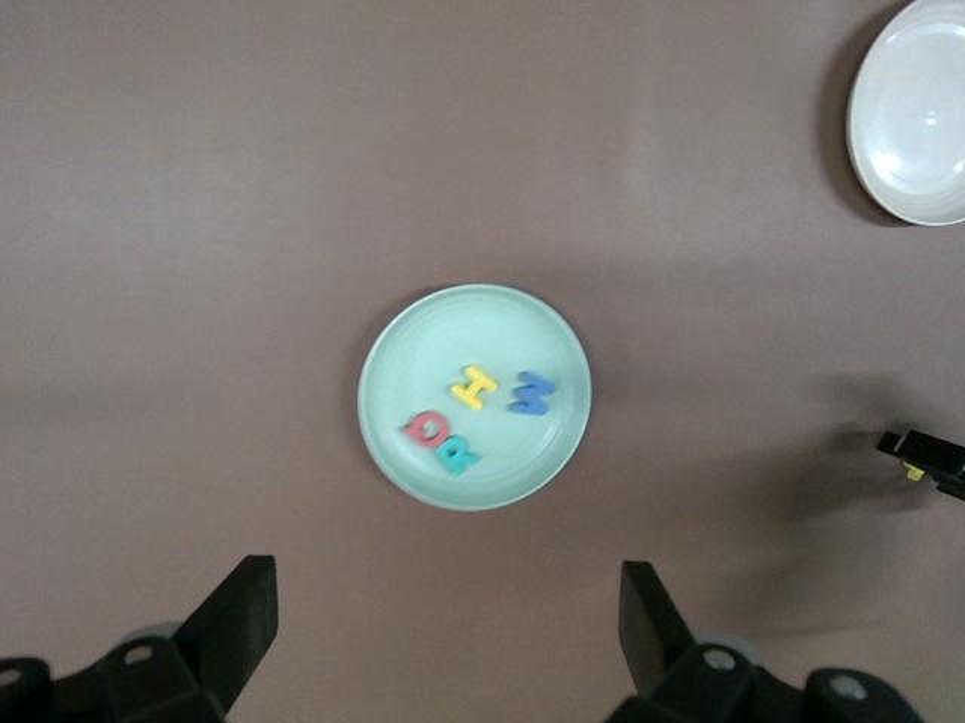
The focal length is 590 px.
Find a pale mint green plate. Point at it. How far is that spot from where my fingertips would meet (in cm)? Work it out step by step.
Where the fingertips would meet: pixel (450, 588), depth ≈ 16.4 cm
Pale mint green plate: pixel (498, 330), depth ≈ 51.3 cm
Forward = object depth − fingertip depth = 51.3 − 16.4 = 34.9 cm
Right of the fingertips ≈ 2.0 cm
Down from the fingertips ≈ -9.5 cm
Total distance = √(forward² + right² + down²) = √(34.9² + 2.0² + (-9.5)²) = 36.2 cm
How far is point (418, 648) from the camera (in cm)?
57.1
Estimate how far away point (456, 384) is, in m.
0.512
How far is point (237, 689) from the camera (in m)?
0.128
